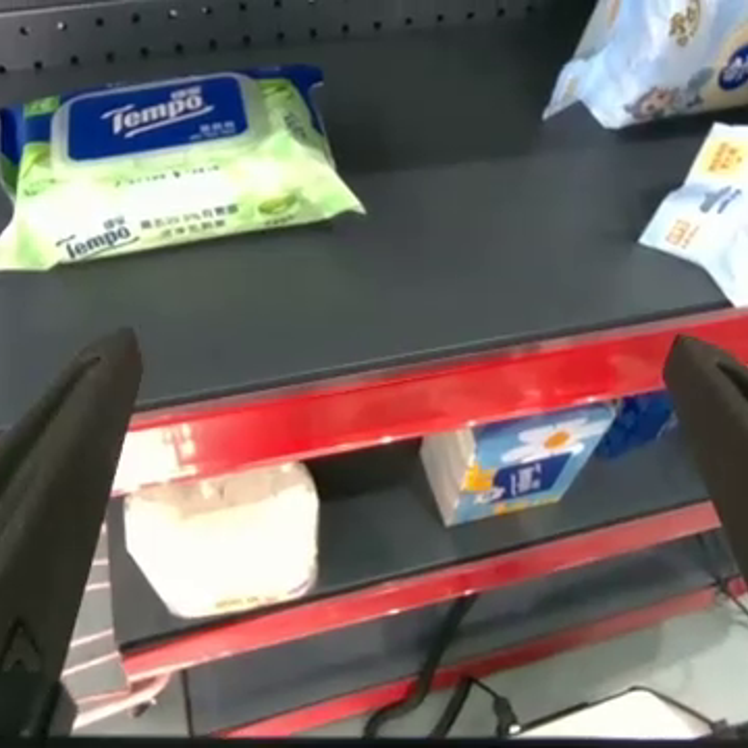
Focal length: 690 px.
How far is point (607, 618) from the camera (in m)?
1.105
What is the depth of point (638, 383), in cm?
39.6
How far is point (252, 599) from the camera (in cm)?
67.9
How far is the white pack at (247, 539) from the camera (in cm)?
58.6
